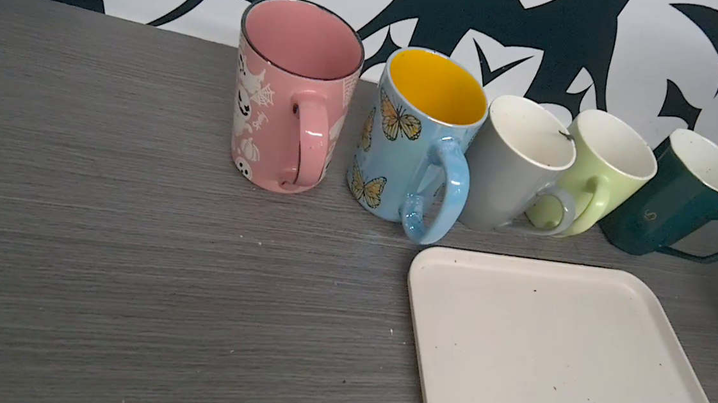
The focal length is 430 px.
[request] Should the operator aim the camera further left or right to push the pale green mug at (589,177) out of the frame sooner?
[reply] left
[request] With image x growing to the right, if the target is the blue mug at (392,196) and the gripper is at the dark green mug at (695,185), is the error (target x minus gripper x) negative or positive?
[reply] negative
